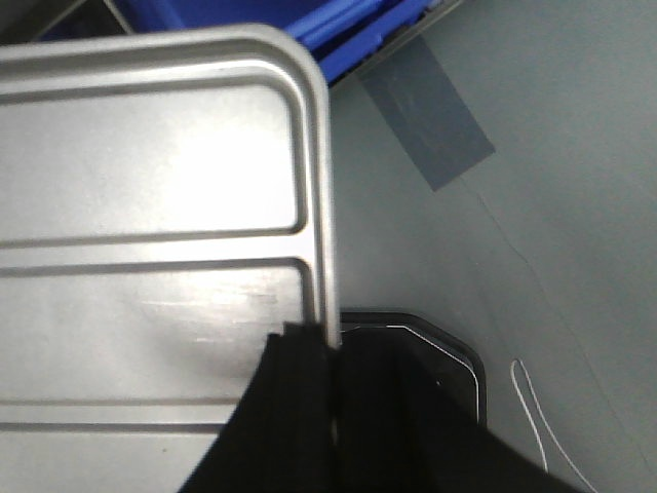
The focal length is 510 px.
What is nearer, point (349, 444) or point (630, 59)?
point (349, 444)

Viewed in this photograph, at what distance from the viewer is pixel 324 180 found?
0.13m

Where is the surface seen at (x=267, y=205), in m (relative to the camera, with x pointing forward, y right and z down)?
(0.131, -0.016, -0.006)

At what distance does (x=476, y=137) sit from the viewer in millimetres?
998

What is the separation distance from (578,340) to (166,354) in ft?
3.30

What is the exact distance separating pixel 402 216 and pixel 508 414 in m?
0.44

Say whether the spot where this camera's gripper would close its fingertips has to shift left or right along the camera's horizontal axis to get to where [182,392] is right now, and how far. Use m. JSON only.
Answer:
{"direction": "left", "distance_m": 0.039}

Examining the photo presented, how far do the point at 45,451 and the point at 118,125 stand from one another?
97 mm

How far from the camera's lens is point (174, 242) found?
0.440 ft

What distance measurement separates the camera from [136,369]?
14.1 centimetres

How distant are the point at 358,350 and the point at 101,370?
0.08 meters

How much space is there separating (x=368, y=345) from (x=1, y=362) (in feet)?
0.36

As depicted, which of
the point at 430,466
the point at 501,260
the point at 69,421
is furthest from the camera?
the point at 501,260

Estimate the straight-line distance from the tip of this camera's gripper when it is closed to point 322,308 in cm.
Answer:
1.4

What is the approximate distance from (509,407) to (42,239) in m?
1.02

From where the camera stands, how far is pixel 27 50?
0.409ft

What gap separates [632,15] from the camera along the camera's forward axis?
95.6 cm

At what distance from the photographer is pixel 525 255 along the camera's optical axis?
958 millimetres

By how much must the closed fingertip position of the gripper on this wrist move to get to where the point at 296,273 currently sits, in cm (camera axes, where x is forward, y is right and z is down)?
(1.2, -0.8, -1.9)

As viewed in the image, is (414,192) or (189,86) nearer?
(189,86)

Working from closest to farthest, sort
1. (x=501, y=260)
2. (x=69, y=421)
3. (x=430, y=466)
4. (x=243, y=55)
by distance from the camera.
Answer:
(x=430, y=466), (x=243, y=55), (x=69, y=421), (x=501, y=260)

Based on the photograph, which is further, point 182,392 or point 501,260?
point 501,260

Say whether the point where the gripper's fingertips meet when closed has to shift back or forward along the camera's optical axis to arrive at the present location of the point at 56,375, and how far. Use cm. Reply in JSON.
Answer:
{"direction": "forward", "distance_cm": 2.5}

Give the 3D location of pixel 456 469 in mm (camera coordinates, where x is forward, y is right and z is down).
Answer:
(68, 17, 32)

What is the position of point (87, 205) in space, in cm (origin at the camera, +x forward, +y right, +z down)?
(13.5, -6.4, -0.6)

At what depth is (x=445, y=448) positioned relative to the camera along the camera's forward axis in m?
0.07

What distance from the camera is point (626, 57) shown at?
0.97 m
